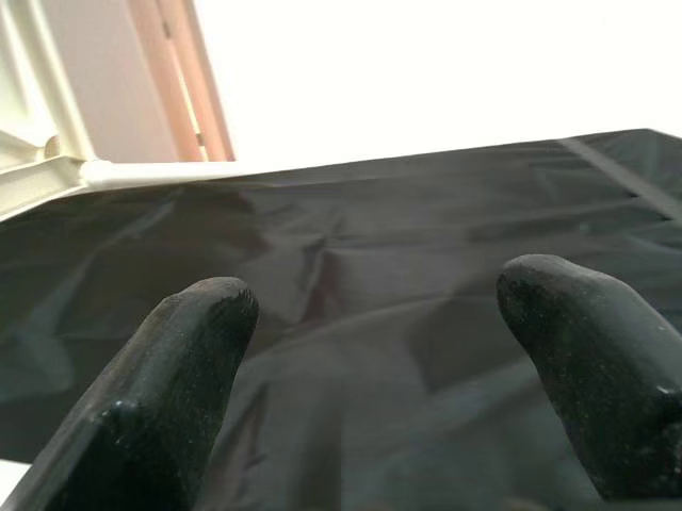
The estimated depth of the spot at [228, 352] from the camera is 84 mm.
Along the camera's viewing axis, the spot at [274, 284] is 339 mm out.
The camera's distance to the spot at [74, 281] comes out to 375 mm.
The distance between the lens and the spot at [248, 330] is 97 mm.
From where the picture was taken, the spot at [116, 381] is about 61 mm away.
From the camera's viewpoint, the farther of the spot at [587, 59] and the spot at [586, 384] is the spot at [587, 59].
